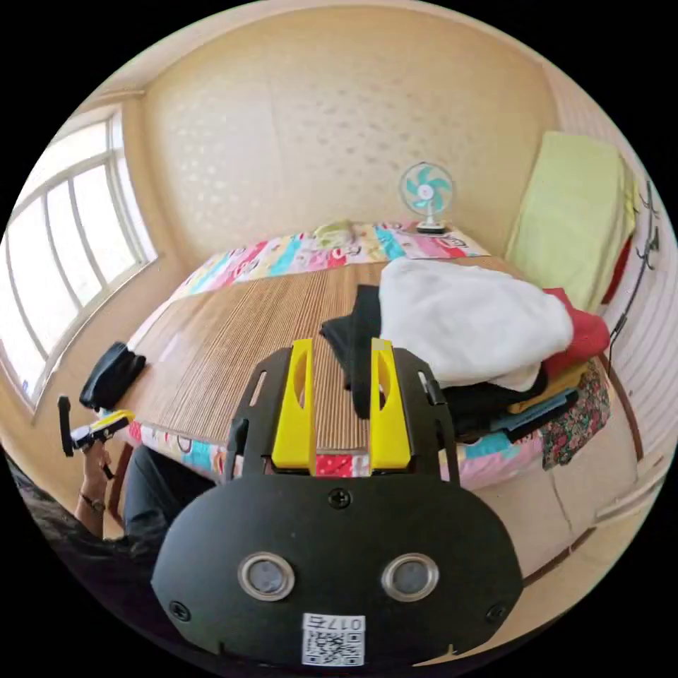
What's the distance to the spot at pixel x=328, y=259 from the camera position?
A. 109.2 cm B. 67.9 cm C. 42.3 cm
A
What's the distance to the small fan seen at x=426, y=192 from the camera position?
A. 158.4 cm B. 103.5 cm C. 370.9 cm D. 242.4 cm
B
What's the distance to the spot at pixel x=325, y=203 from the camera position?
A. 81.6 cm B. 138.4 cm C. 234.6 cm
B
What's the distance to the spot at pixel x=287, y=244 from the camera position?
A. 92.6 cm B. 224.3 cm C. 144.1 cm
C
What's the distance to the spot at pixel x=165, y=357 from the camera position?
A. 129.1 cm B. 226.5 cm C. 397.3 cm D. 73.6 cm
D
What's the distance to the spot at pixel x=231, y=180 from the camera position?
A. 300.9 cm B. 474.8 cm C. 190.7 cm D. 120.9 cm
D
